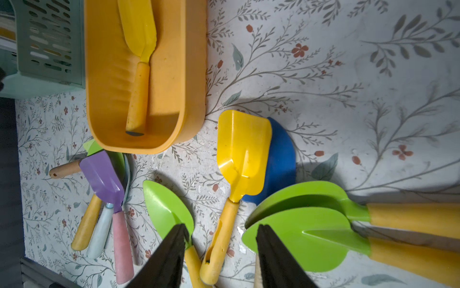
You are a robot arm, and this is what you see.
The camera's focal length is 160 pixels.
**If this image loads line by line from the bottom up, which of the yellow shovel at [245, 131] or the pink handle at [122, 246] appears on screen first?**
the pink handle

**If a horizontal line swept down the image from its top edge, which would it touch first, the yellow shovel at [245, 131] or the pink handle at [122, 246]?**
the yellow shovel

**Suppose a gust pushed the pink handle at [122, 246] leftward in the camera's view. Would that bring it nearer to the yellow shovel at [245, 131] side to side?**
no

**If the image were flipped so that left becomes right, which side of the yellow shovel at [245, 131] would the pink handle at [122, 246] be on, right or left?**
right

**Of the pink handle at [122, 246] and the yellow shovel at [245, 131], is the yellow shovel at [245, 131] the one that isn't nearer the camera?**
no

